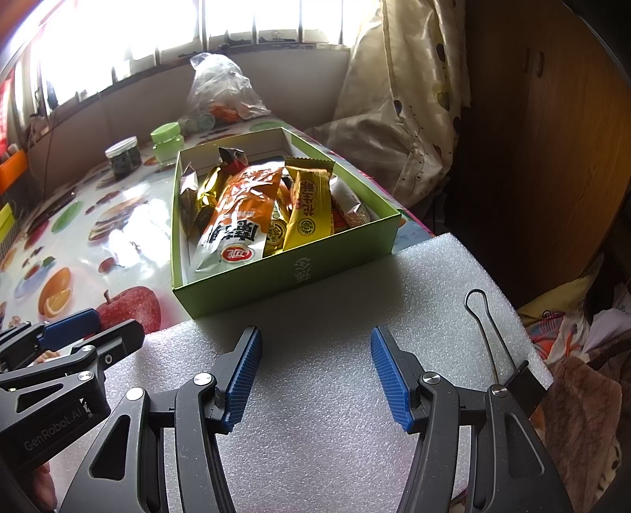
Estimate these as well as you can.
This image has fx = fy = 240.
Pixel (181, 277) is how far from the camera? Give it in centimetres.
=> 13.5
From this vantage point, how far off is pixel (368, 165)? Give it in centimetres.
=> 57.5
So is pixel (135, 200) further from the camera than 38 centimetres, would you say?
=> No
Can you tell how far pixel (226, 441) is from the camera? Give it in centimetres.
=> 8.7
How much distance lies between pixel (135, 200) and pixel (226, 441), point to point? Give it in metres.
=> 0.308
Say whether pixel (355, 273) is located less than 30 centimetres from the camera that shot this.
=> Yes
